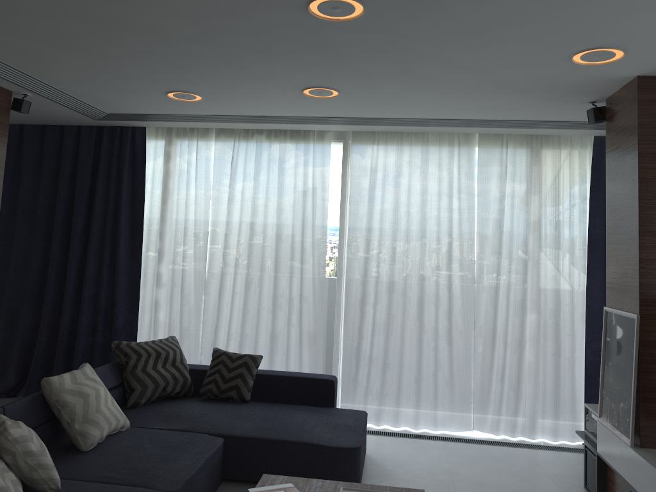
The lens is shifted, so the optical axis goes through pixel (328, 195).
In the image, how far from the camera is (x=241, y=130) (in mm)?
5295

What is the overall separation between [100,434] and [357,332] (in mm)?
2313

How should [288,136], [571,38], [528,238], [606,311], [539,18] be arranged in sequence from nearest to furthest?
[539,18] < [571,38] < [606,311] < [528,238] < [288,136]

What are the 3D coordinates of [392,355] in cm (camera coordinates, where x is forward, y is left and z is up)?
(488, -56, -138)

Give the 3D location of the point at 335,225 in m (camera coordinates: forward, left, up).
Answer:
(5.20, -0.07, -0.27)

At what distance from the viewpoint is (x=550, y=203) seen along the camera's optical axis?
4.85 metres

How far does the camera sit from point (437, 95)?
3828 millimetres

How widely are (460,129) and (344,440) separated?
2.65m

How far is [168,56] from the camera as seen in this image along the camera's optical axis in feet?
10.8

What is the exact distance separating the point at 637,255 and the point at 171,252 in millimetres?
3846

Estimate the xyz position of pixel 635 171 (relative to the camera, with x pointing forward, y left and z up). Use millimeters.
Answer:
(3206, -1744, 137)

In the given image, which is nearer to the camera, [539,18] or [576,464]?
[539,18]

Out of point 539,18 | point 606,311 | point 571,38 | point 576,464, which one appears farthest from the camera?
point 576,464

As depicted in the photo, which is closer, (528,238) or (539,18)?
(539,18)

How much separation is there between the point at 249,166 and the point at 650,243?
11.0 feet

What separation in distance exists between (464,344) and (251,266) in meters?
1.98

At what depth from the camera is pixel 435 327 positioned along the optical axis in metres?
4.83

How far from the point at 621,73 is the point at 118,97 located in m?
3.42

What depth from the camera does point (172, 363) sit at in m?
4.26

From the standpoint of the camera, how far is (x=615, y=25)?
2570 mm

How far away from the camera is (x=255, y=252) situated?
5.16 m

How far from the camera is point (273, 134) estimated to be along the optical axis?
17.3 feet

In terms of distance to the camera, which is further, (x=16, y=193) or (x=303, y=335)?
(x=16, y=193)
